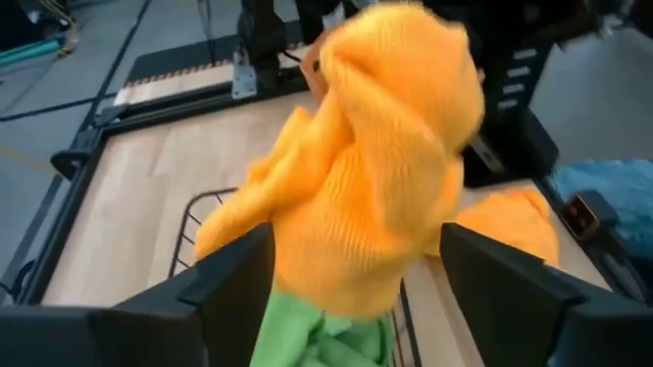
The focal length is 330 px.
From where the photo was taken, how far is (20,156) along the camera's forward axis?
2.495 metres

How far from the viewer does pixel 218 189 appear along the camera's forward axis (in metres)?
0.573

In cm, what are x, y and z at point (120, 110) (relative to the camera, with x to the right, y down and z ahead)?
(-48.0, -17.7, 75.6)

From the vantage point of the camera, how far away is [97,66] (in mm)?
3271

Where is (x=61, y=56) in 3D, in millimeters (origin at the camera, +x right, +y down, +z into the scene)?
(-2938, -1438, 3591)

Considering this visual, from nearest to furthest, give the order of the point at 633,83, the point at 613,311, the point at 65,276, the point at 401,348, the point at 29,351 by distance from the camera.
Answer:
the point at 29,351 → the point at 613,311 → the point at 401,348 → the point at 65,276 → the point at 633,83

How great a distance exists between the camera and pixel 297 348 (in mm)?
297

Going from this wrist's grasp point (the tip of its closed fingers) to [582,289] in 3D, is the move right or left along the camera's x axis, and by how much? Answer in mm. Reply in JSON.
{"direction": "right", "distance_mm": 39}

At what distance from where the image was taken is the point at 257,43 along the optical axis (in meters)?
0.603

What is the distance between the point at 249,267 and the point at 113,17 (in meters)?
5.292

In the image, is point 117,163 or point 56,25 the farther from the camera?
point 56,25

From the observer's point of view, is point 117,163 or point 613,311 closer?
point 613,311

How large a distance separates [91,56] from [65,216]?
12.535 feet

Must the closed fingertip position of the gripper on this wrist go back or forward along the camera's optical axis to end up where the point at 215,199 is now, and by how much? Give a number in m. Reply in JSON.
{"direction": "forward", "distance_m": 0.450}

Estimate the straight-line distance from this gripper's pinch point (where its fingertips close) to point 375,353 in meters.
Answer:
0.238

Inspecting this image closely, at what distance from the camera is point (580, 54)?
6.824 feet

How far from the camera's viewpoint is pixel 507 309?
0.074 metres

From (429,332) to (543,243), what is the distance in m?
0.167

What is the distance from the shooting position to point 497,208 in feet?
1.367

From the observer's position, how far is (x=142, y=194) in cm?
59.5

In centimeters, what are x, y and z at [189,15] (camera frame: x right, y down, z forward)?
(-157.7, -193.5, 369.4)

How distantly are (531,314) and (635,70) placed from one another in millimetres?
2638

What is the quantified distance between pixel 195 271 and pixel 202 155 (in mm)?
609

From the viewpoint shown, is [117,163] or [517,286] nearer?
[517,286]

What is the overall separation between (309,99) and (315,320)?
50.0cm

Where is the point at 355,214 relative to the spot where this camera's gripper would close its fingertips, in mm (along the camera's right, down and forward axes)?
(0, -9, 18)

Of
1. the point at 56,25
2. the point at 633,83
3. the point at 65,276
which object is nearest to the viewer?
the point at 65,276
